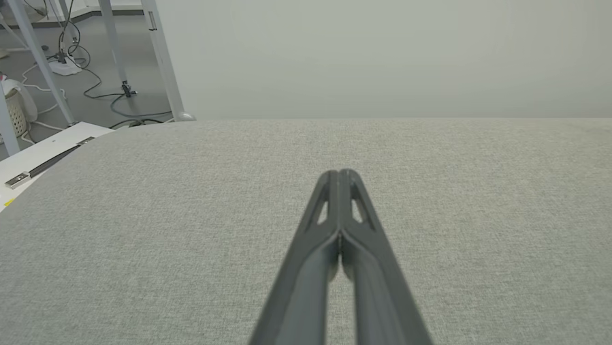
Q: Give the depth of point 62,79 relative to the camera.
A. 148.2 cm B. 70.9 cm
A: A.
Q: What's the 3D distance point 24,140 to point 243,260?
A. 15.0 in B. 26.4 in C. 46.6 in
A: C.
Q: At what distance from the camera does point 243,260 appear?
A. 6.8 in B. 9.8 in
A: B.
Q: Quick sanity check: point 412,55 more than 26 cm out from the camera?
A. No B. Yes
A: B.
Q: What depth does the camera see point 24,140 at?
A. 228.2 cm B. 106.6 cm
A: B.
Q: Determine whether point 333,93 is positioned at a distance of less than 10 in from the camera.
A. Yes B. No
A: B.
